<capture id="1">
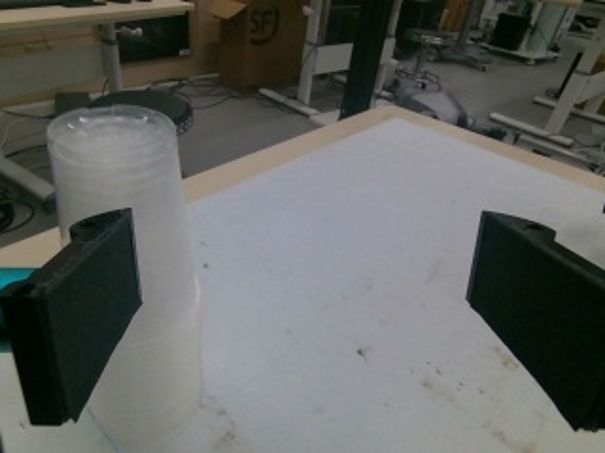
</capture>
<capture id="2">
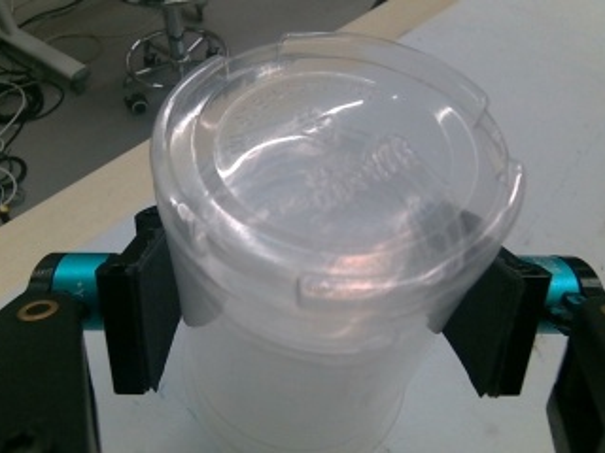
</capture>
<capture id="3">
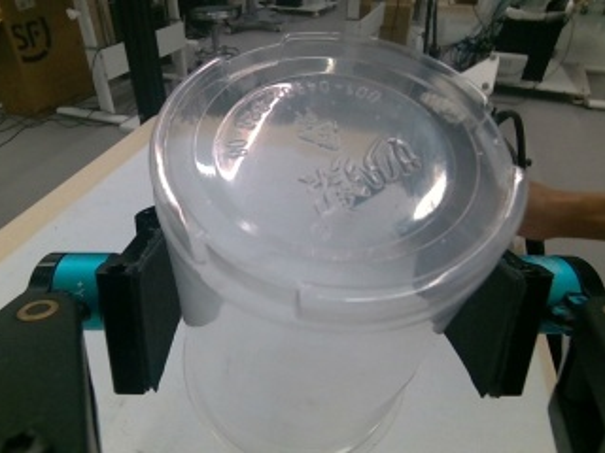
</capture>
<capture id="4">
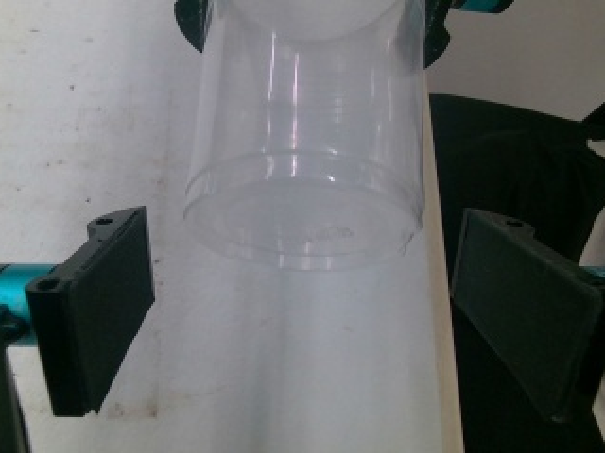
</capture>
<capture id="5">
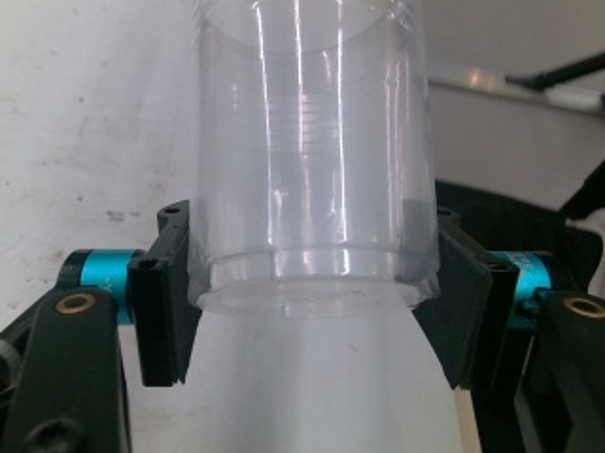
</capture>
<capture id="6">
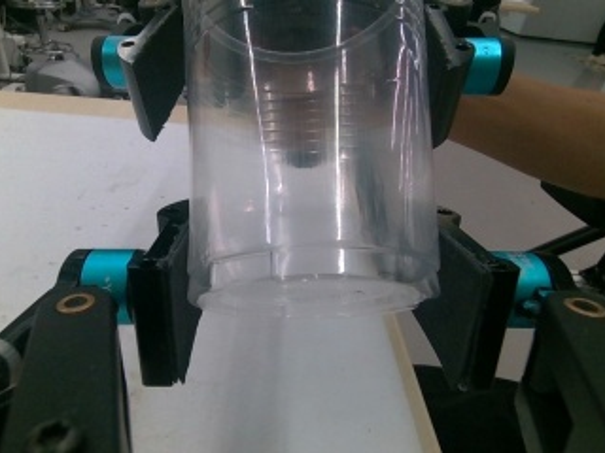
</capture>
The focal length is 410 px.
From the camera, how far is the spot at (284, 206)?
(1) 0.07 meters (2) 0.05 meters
(1) 0.07 meters

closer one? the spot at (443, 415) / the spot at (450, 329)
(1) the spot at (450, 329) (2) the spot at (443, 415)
(1) the spot at (450, 329)

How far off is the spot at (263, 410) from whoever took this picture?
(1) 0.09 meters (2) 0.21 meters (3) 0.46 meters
(2) 0.21 meters

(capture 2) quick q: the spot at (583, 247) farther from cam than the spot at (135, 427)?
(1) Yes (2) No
(1) Yes

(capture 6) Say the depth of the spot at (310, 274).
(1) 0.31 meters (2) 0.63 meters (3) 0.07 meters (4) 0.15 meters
(3) 0.07 meters

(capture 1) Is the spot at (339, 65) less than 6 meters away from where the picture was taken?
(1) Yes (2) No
(1) Yes

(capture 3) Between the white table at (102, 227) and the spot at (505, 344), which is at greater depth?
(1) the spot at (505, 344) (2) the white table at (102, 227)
(2) the white table at (102, 227)

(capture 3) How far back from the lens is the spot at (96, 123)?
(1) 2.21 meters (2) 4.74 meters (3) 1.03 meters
(1) 2.21 meters

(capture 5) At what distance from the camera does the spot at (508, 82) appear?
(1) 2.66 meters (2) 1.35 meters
(2) 1.35 meters

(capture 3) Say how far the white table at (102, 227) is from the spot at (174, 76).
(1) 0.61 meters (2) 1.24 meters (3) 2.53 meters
(3) 2.53 meters

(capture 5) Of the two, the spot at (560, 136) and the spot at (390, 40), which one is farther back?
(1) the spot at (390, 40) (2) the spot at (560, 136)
(2) the spot at (560, 136)

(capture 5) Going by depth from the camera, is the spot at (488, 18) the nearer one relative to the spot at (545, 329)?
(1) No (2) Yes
(1) No

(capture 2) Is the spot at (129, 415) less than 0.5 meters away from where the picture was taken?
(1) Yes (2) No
(1) Yes

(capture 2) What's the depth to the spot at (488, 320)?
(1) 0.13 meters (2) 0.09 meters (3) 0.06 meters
(2) 0.09 meters

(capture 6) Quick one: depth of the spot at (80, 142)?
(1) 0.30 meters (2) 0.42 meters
(2) 0.42 meters

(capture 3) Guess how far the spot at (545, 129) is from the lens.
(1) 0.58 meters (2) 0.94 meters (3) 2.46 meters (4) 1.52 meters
(3) 2.46 meters

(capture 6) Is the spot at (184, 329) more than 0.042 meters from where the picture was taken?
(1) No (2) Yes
(2) Yes

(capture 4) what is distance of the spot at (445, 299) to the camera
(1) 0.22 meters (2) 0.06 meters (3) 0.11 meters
(1) 0.22 meters

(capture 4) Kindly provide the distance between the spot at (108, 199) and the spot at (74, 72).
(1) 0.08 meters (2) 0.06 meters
(1) 0.08 meters

